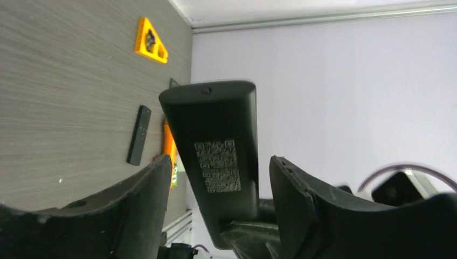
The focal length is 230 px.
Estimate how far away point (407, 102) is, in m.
0.762
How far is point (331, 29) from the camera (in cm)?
83.6
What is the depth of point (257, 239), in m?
0.161
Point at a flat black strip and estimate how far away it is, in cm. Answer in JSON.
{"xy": [139, 135], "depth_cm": 57.5}
